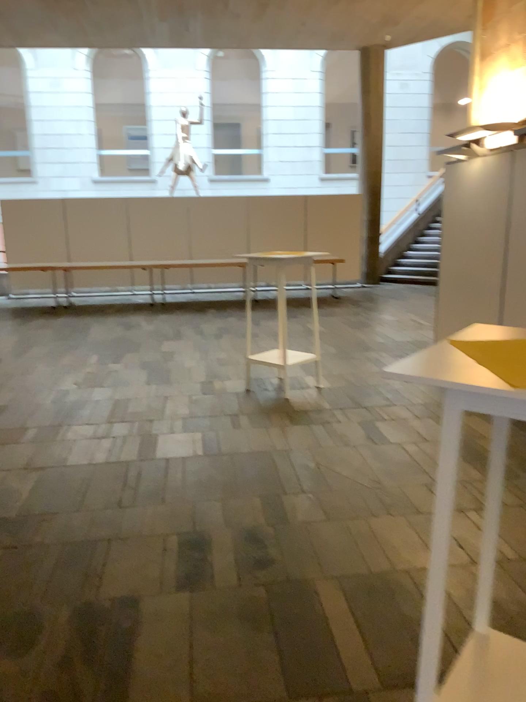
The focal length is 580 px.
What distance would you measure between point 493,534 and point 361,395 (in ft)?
10.9

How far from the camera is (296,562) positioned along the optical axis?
2.57 meters

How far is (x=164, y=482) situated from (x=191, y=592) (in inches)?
41.1

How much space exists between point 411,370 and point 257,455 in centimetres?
267

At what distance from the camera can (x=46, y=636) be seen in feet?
7.01

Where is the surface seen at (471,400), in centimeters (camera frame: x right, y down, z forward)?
(37, 9, 104)

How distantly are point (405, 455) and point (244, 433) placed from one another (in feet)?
3.68

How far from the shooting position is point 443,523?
47.9 inches

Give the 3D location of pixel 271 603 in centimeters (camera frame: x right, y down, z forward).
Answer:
(3, 100, 230)

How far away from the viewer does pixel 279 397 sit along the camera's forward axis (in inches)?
189

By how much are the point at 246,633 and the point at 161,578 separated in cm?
50

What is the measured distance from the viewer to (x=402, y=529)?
2807 mm

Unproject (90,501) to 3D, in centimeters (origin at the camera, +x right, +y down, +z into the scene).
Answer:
(-93, 82, 314)

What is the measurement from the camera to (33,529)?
9.44ft

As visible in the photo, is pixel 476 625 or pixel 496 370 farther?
pixel 476 625

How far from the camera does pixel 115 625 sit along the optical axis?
2184 millimetres

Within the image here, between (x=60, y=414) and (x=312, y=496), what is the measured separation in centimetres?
233

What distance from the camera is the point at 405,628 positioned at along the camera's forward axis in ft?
7.05

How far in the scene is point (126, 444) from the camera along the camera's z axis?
394 cm
